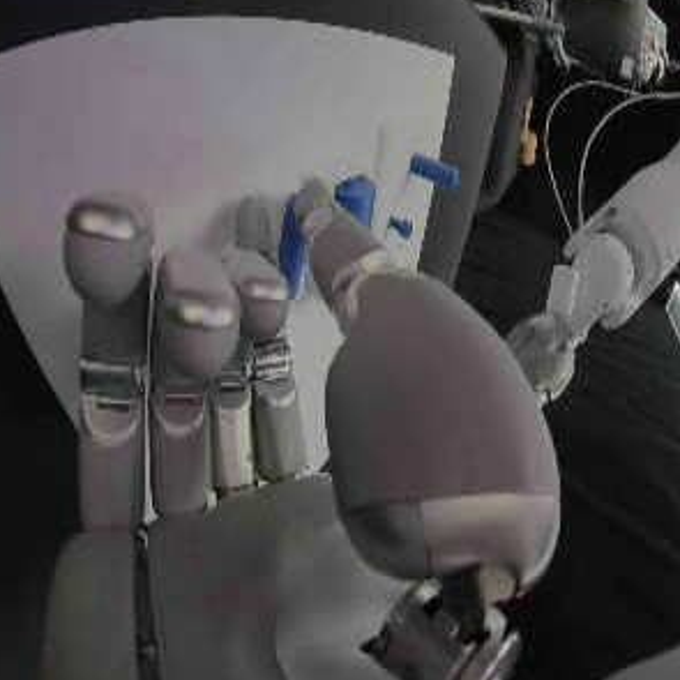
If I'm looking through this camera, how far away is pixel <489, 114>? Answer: 50.9 cm.
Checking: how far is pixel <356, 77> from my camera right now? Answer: 16.2 cm.
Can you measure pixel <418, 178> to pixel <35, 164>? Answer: 31.1 cm.
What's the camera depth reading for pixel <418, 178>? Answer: 29.8 cm.
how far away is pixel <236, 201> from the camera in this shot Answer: 13.2 cm.
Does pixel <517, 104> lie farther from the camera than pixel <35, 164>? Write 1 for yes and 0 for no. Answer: 1
